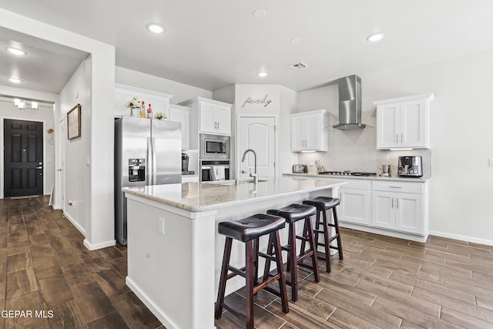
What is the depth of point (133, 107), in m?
3.718
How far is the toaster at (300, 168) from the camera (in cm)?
532.0
